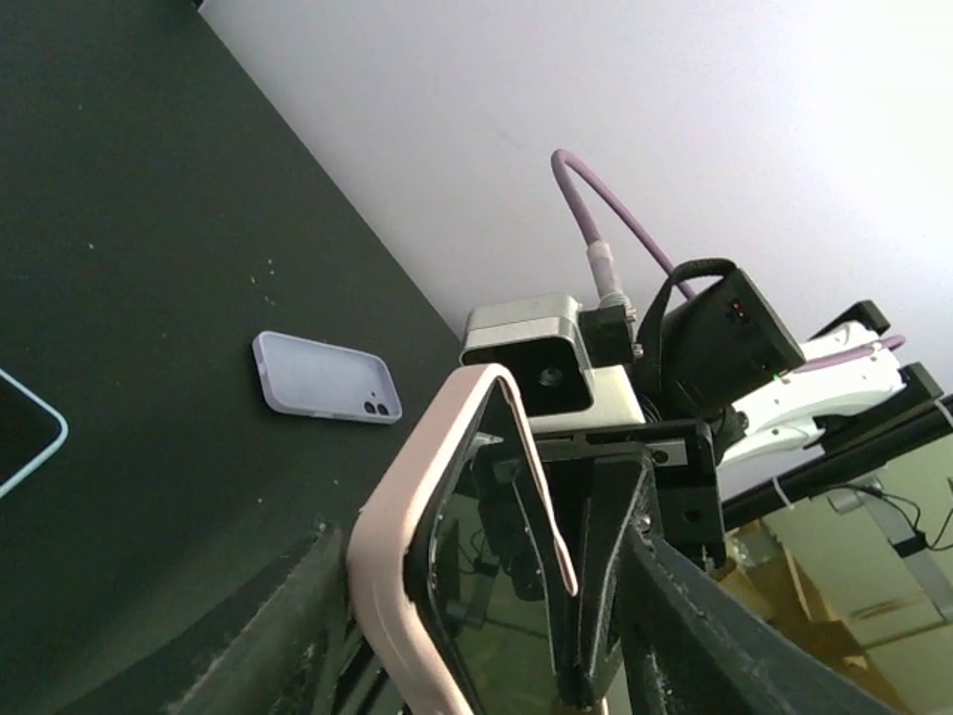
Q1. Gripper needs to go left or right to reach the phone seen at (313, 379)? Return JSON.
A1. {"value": "left"}

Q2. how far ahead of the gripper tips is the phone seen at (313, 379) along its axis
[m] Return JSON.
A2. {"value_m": 0.384}

